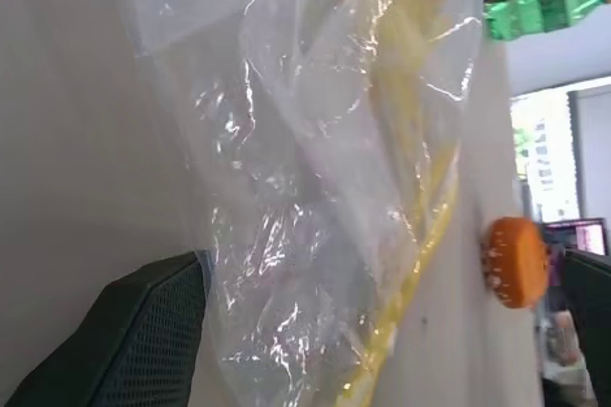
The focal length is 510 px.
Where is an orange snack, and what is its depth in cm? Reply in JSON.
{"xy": [514, 250], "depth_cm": 41.5}
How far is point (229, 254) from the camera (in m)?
0.11
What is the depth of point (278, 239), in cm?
12.0
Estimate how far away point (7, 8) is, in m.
0.08
